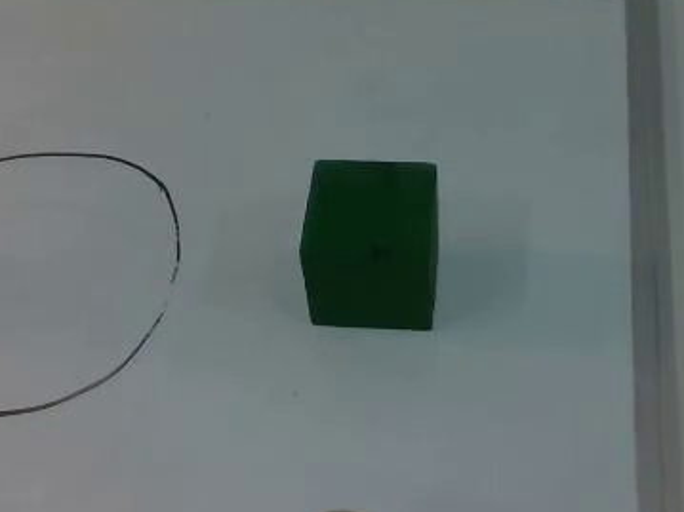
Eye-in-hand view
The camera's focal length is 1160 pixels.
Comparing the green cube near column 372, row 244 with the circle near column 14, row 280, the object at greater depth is the circle.
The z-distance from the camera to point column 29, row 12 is 62.9 cm.
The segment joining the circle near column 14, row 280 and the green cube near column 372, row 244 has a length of 16.8 cm.
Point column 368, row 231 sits 42.9 cm from the camera.
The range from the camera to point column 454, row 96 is 55.2 cm.
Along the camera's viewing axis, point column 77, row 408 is 45.7 cm out.
